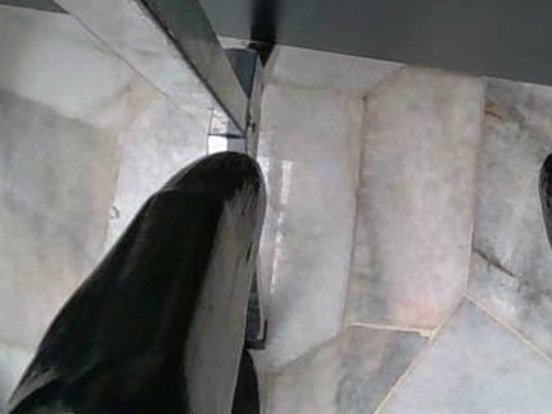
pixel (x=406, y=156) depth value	67.0 cm
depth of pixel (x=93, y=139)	68.6 cm
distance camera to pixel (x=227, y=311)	7.8 cm
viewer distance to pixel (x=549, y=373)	65.3 cm
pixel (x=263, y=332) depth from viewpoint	64.5 cm
